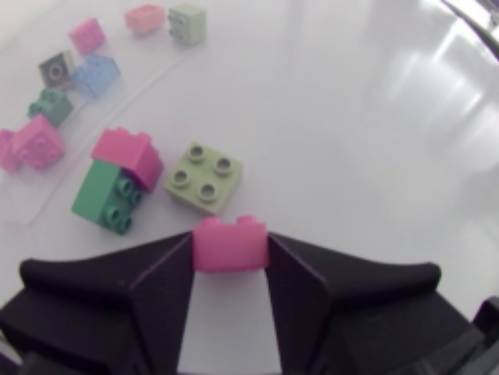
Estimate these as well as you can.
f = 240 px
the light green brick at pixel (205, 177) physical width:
33 mm.
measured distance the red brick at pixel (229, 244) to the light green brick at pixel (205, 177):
41 mm.
